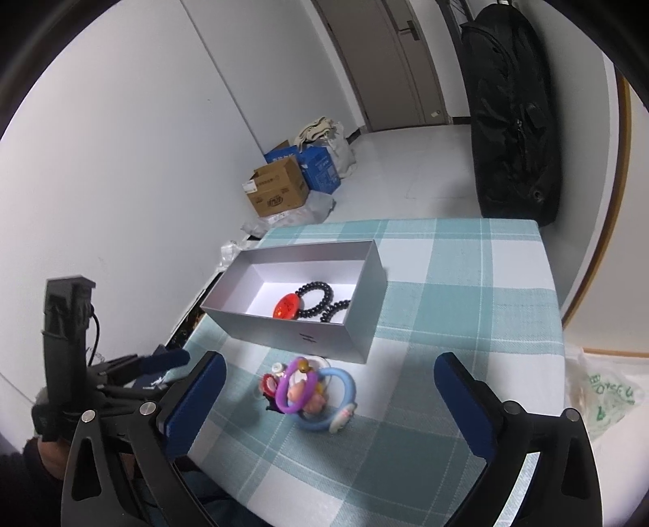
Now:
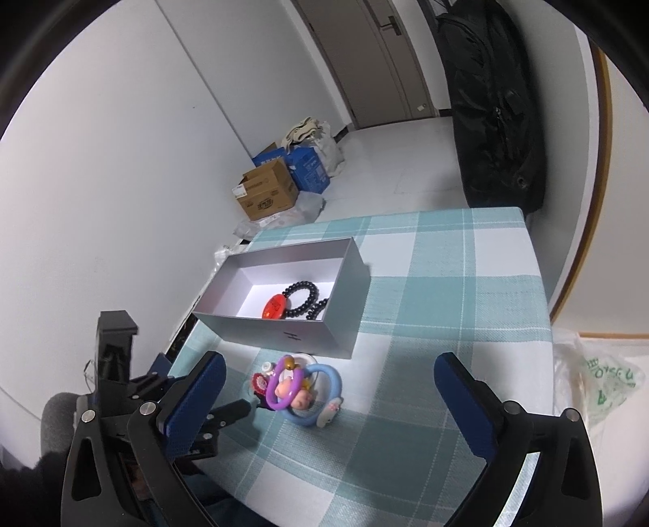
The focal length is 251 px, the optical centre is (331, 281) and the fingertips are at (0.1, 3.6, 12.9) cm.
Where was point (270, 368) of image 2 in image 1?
[281, 369]
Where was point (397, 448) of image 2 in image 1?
[410, 456]
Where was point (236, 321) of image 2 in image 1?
[246, 319]
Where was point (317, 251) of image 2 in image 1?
[334, 251]
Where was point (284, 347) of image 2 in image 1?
[295, 348]
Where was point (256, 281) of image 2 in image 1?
[268, 279]
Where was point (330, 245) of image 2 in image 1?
[349, 246]
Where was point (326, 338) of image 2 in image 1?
[341, 341]
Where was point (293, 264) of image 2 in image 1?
[308, 264]
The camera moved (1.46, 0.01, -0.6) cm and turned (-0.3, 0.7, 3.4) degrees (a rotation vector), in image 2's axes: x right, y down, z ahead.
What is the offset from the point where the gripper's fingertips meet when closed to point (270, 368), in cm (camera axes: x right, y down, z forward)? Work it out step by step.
In image 1: (281, 369)
Lens distortion: too large to triangulate
Estimated depth: about 23.7 cm
Right of the camera: about -6.1 cm
Down from the camera: about 8.8 cm
Offset = (right, down, depth) - fingertips = (-6.1, 8.8, 23.7) - (0.1, 3.6, 12.9) = (-6.2, 5.2, 10.8) cm
Would the fingertips close on that exact spot? no
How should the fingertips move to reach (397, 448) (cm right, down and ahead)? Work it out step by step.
In image 1: (410, 456)
Lens distortion: too large to triangulate
Estimated depth: about 15.0 cm
Right of the camera: about 4.9 cm
Down from the camera: about 12.3 cm
Offset = (right, down, depth) - fingertips = (4.9, 12.3, 15.0) - (0.1, 3.6, 12.9) = (4.8, 8.7, 2.1) cm
Would the fingertips close on that exact spot? no
